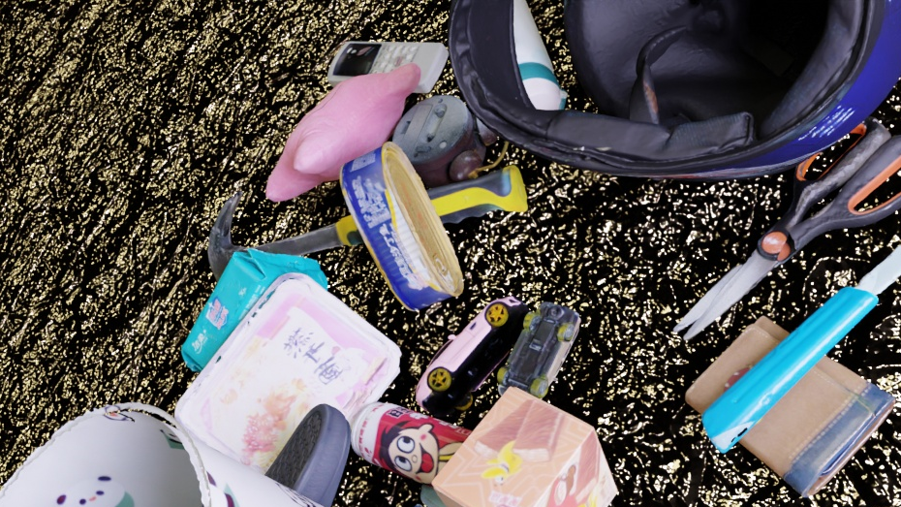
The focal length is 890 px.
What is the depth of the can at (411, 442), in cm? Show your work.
Endpoints: (350, 422), (450, 458)
Actual size ≈ 8.6 cm
Apparent size = √((450 − 350)² + (458 − 422)²) = 106 px
Depth = focal length × actual size / apparent size = 890 × 8.6 / 106 = 72.2 cm
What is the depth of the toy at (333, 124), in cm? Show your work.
Endpoints: (271, 200), (413, 63)
Actual size ≈ 20.1 cm
Apparent size = √((413 − 271)² + (200 − 63)²) = 197 px
Depth = focal length × actual size / apparent size = 890 × 20.1 / 197 = 90.8 cm
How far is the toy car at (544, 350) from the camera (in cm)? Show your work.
Endpoints: (546, 301), (503, 394)
Actual size ≈ 8.4 cm
Apparent size = √((546 − 503)² + (394 − 301)²) = 102 px
Depth = focal length × actual size / apparent size = 890 × 8.4 / 102 = 73.3 cm
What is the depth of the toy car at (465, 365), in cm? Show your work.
Endpoints: (515, 297), (428, 414)
Actual size ≈ 12.2 cm
Apparent size = √((515 − 428)² + (414 − 297)²) = 146 px
Depth = focal length × actual size / apparent size = 890 × 12.2 / 146 = 74.4 cm
